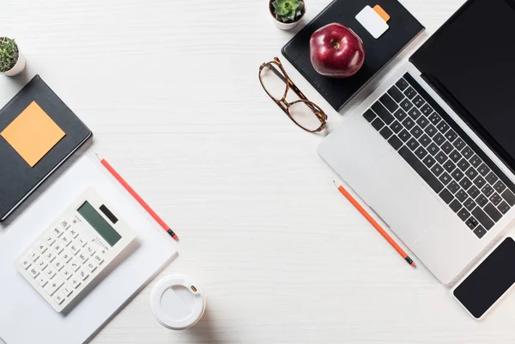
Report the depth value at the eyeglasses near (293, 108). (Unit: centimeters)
Somewhere near 126.4 centimeters.
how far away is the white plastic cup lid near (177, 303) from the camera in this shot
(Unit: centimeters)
About 118.1 centimeters.
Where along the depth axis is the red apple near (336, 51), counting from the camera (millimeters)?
Roughly 1186 millimeters.
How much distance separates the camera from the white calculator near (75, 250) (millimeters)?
Around 1220 millimeters.
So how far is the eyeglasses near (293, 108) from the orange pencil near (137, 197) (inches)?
About 11.2 inches.
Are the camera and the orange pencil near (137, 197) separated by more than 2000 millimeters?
No
